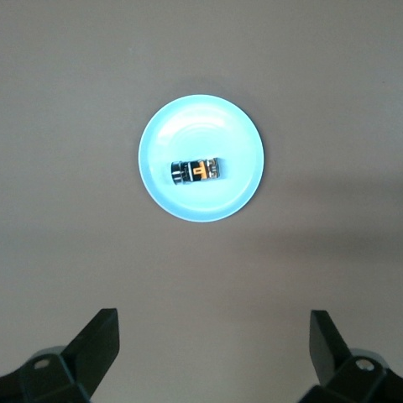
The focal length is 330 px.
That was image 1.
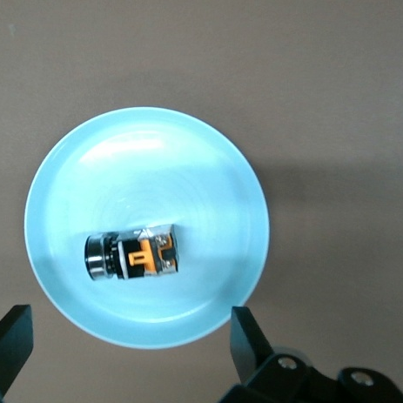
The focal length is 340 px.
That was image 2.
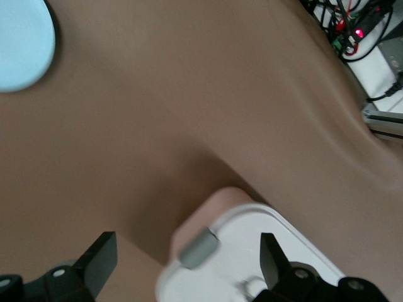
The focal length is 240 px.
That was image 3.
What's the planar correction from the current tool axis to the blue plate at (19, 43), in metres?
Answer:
0.287 left, 0.219 up
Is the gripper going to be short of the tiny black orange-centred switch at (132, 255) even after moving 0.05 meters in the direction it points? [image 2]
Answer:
yes
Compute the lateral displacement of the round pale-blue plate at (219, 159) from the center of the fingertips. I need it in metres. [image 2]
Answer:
0.060 right
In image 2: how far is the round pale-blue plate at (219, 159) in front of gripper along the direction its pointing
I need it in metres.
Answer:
0.094
